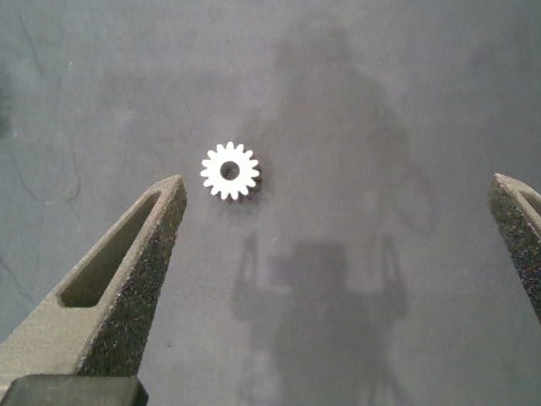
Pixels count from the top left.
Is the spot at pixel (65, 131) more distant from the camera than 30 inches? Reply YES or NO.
NO
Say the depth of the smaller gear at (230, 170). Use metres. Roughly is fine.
0.30 metres
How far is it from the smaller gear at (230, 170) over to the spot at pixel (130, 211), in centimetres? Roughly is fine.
20 centimetres
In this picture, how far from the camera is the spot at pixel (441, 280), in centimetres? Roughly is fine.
30 centimetres
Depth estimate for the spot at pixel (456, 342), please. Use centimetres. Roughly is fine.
29 centimetres
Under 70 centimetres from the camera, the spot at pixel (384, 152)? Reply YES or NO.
YES
